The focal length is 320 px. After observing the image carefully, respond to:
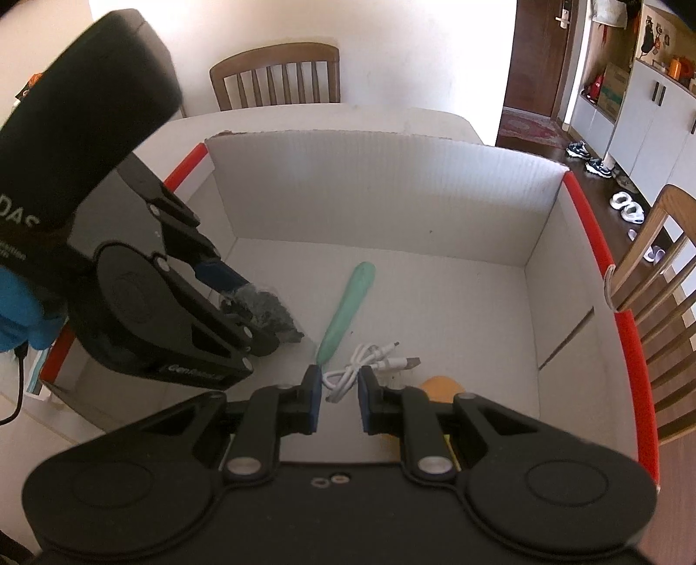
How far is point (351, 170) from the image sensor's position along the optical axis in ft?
0.741

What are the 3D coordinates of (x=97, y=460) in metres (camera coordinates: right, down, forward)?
(-0.050, 0.034, 0.046)

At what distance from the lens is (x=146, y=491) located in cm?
4.3

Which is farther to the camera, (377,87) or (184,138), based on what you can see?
(377,87)

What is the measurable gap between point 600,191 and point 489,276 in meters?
2.214

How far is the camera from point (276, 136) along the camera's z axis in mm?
213

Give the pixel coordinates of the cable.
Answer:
(370, 352)

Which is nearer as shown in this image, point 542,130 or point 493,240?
point 493,240

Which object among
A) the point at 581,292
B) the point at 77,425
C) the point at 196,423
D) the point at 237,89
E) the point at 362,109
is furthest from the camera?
the point at 237,89

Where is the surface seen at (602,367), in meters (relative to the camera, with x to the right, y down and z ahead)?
(0.130, 0.035, 0.119)

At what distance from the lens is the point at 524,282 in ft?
0.823

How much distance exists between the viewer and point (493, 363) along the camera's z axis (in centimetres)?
21.2

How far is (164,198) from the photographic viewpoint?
158mm

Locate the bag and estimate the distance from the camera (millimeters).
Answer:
(270, 308), 208 millimeters

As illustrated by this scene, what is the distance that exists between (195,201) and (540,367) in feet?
0.938

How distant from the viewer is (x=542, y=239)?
8.62 inches

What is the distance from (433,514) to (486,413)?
0.044 meters

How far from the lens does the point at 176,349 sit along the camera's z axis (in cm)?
9.9

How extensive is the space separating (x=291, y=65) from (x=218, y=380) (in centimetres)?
118.3
